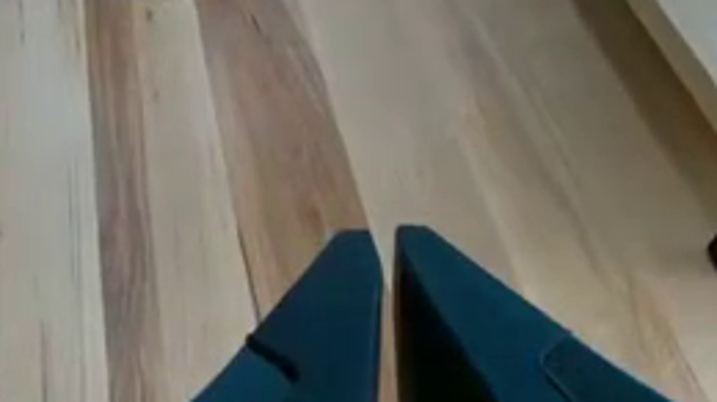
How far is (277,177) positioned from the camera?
30.8 cm

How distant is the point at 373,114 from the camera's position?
33.5 centimetres

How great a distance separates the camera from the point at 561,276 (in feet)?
0.994

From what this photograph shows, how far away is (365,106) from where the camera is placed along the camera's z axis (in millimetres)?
337

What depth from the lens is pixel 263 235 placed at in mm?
292

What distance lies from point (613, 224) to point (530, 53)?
0.088m

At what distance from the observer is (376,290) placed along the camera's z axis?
8.8 centimetres

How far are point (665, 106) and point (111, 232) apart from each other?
0.224m

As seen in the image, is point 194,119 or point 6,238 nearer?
point 6,238

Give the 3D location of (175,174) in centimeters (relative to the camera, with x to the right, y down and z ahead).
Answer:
(-6.3, -0.9, 30.1)

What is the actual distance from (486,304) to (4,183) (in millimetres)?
239

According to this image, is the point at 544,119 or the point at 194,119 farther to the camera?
the point at 544,119

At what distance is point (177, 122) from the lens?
0.315 m

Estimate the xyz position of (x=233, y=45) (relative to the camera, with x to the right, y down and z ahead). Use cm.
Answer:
(-5.0, -6.2, 34.6)

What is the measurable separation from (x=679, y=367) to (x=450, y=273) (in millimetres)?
221

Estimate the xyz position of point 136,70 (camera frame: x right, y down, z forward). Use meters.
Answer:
(-0.084, -0.049, 0.328)

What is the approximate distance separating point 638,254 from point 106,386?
0.181 m

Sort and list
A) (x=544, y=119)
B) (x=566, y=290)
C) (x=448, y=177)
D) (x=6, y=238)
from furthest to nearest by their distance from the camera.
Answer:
(x=544, y=119), (x=448, y=177), (x=566, y=290), (x=6, y=238)

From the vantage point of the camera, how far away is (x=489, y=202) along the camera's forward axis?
0.317 meters

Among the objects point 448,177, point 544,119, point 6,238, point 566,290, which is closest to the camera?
point 6,238

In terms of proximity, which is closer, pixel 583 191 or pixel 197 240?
pixel 197 240

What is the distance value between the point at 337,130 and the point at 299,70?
0.110ft

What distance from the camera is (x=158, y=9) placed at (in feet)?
1.151
